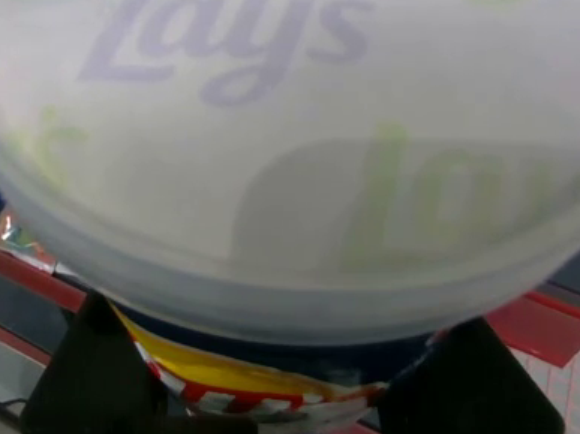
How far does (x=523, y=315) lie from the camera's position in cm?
29.2

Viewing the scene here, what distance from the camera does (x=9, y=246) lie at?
2.277 ft

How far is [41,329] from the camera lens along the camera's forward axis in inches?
40.81

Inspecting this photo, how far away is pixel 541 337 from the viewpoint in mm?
294

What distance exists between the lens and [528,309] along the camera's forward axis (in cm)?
28.9

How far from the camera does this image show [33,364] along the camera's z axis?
3.465ft
